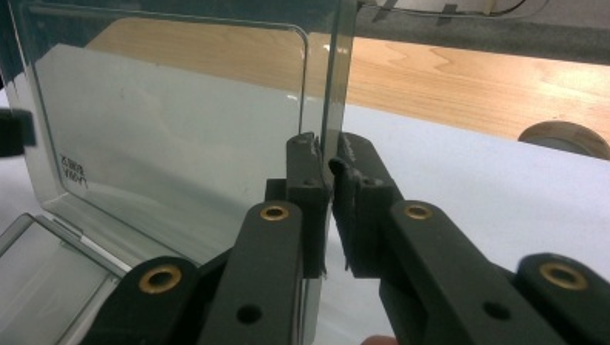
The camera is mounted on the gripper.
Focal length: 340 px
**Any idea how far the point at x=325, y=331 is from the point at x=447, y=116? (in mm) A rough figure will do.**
175 mm

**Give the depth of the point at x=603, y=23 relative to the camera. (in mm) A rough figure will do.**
1135 mm

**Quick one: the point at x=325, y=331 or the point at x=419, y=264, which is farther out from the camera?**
the point at x=325, y=331

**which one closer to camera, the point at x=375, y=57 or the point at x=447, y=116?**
the point at x=447, y=116

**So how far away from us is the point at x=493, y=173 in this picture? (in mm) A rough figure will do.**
193 mm

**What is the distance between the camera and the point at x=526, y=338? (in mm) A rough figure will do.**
45 mm

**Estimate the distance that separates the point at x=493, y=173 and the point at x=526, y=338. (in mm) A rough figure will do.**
170 mm

